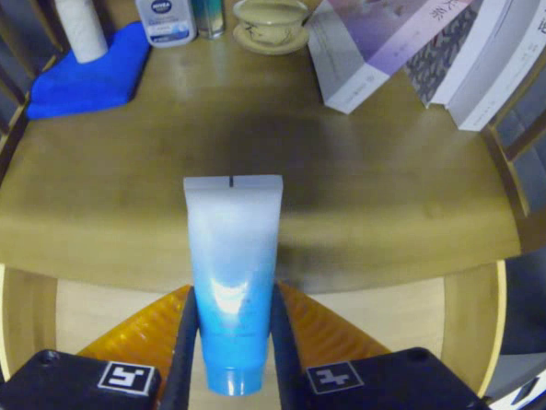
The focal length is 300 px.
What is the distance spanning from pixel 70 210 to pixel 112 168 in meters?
0.06

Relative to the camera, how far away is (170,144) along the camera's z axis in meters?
0.24

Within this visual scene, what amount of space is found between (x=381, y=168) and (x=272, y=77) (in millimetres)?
153

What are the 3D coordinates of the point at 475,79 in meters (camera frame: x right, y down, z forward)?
(0.204, -0.128, 0.211)

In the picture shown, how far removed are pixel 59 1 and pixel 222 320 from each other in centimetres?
38.2

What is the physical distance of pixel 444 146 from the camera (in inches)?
10.09

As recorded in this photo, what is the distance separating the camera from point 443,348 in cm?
28.1

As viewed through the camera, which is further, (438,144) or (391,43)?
(438,144)

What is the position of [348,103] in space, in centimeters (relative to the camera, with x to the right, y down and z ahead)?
(7.1, -10.3, 25.0)

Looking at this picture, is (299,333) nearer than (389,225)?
Yes

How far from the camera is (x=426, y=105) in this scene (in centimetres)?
27.2

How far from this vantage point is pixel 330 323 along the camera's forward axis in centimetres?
10.9

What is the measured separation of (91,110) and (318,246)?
26.9cm

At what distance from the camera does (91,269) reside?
196 millimetres

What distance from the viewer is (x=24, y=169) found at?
222 mm

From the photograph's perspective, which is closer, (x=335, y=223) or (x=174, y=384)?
(x=174, y=384)

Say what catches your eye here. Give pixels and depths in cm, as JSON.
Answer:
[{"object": "blue-and-white tube", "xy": [232, 269], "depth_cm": 12.8}, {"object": "folded blue cloth", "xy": [92, 77], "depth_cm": 24.8}, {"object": "saucer", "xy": [285, 48], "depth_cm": 28.1}]

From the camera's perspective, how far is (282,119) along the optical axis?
0.852ft
